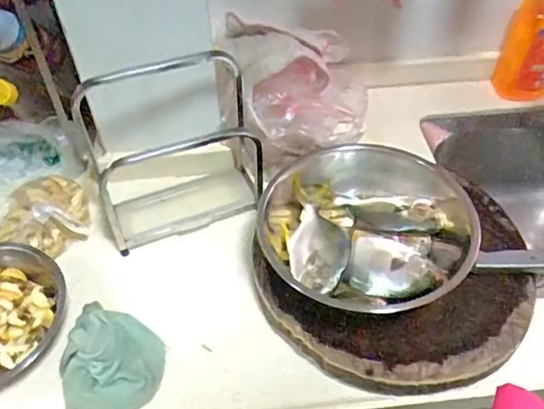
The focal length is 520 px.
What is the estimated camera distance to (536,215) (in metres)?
1.168

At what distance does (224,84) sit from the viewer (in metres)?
0.804

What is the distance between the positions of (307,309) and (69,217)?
14.28 inches

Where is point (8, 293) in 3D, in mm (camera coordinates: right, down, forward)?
(-347, 117, 688)

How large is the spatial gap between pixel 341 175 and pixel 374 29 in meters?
0.320

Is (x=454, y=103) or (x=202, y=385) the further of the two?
(x=454, y=103)

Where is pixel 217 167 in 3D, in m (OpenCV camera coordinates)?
(-0.089, -0.061, 0.860)

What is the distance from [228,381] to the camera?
0.631m

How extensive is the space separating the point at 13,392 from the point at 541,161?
0.999 m

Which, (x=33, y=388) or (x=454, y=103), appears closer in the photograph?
(x=33, y=388)

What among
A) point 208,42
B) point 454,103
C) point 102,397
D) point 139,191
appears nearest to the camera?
point 102,397

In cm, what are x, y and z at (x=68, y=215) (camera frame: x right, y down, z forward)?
(-28.9, 1.5, 74.2)

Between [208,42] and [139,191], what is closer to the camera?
[208,42]

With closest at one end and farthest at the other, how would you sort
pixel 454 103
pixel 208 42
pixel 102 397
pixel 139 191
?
pixel 102 397, pixel 208 42, pixel 139 191, pixel 454 103

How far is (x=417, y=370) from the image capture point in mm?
590

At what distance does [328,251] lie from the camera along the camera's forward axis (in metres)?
0.645

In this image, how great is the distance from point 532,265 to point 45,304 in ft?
2.083

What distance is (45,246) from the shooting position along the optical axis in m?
0.741

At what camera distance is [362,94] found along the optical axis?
880mm

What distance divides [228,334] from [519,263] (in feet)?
1.277

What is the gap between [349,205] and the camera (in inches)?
28.31

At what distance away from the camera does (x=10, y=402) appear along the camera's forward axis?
0.619 meters

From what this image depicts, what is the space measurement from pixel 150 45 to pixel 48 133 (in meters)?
0.224
